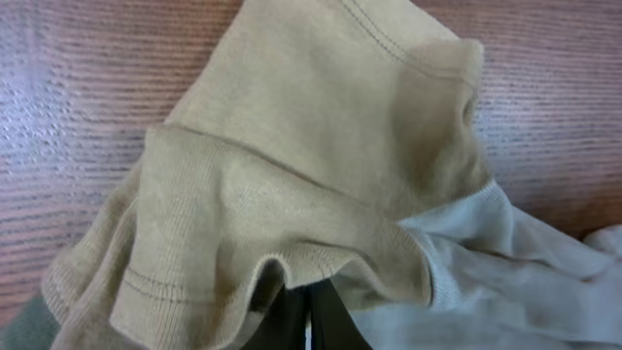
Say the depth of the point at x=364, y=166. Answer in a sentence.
Along the camera's viewing axis, the point at x=364, y=166 is 10.6 centimetres out.
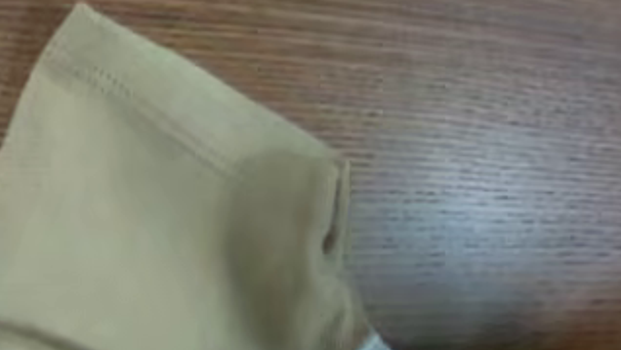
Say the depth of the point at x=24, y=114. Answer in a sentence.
Along the camera's viewing axis, the point at x=24, y=114 is 12.8 centimetres out.
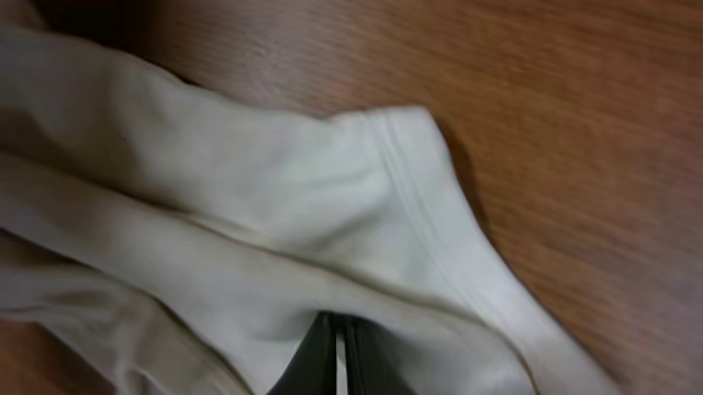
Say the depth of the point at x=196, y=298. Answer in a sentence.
Along the camera's viewing axis, the point at x=196, y=298 is 11.5 centimetres out.
